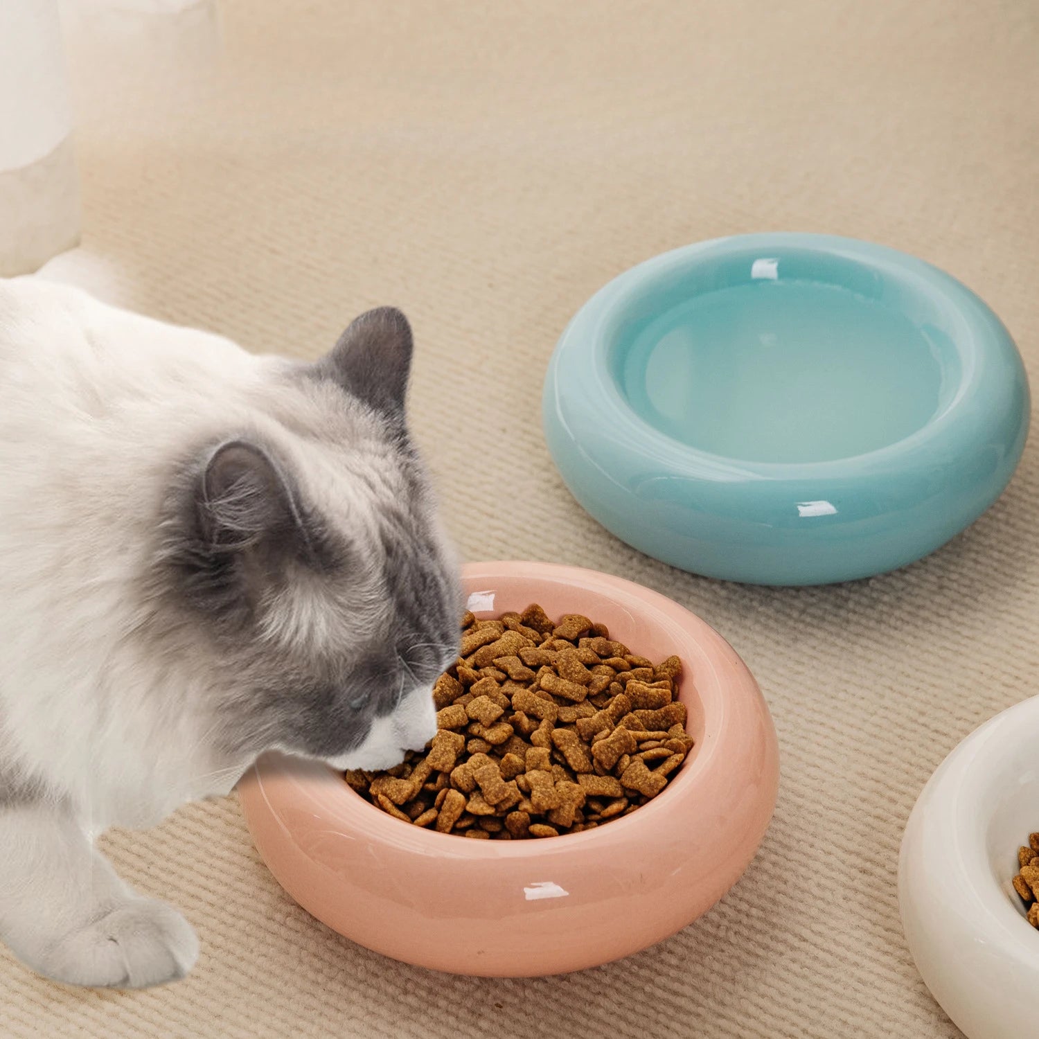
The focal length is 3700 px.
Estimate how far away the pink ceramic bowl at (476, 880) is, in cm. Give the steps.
Edges: (238, 786), (777, 786)
Physical size ≈ 15.8 cm
Apparent size = 777 - 238 = 539 px
Depth = focal length × physical size / apparent size = 3700 × 15.8 / 539 = 108.5 cm
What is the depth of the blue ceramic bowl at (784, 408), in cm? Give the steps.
Edges: (543, 408), (1029, 408)
Physical size ≈ 16.9 cm
Apparent size = 1029 - 543 = 486 px
Depth = focal length × physical size / apparent size = 3700 × 16.9 / 486 = 128.7 cm
